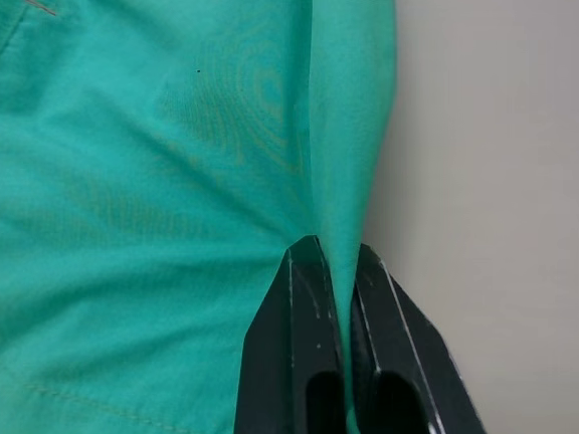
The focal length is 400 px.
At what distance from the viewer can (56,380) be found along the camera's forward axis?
0.088m

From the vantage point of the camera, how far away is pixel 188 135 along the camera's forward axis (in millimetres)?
100

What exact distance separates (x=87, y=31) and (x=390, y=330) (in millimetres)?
110

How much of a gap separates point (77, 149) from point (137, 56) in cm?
3.0

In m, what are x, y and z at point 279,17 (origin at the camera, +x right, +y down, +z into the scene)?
(-0.002, -0.050, 0.098)

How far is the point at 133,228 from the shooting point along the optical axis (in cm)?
9.7

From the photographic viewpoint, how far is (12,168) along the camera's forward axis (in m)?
0.100

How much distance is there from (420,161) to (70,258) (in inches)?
3.49

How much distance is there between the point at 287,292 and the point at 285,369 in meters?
0.014

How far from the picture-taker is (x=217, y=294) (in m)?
0.094

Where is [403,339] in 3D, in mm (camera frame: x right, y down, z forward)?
(18, 19, 62)

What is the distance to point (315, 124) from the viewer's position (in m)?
0.088

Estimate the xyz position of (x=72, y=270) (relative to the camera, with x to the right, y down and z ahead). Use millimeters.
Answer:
(-53, 13, 94)

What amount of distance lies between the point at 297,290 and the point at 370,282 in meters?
0.013

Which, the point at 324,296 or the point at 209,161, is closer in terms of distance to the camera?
the point at 324,296

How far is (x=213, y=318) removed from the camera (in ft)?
0.302

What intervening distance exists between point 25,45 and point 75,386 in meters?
0.091

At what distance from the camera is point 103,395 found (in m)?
0.088

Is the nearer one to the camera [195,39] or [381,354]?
[381,354]

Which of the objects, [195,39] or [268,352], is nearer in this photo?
[268,352]

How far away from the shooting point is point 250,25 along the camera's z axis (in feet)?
0.325
